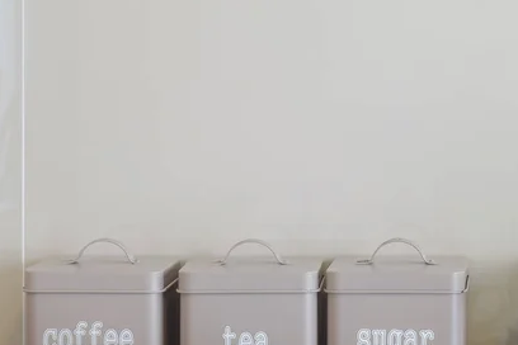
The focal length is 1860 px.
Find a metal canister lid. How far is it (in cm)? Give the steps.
Location: (102, 273)
Endpoints: (24, 277), (178, 269)
Size in the image = sqrt((178 - 24)^2 + (277 - 269)^2) = 154 px
Physical size: about 14.2 cm
Depth = focal length * physical size / size in the image = 1860 * 14.2 / 154 = 171.5 cm
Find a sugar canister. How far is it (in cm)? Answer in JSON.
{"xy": [392, 320], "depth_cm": 170.1}
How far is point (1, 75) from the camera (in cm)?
187.6
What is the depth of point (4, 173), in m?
1.887
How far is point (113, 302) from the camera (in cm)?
171.3
